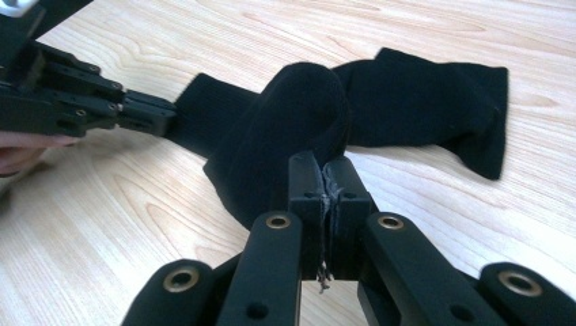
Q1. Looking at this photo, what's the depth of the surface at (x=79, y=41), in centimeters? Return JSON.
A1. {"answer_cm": 38.7}

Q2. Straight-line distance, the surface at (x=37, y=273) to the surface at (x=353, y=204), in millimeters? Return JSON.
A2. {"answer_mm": 250}

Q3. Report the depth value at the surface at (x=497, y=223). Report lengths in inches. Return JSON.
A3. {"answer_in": 6.7}

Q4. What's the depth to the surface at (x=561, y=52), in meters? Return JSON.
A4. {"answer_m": 0.228}

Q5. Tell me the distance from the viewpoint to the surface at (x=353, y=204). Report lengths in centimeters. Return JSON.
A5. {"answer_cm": 7.7}

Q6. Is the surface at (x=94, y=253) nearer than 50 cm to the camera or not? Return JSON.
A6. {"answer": true}

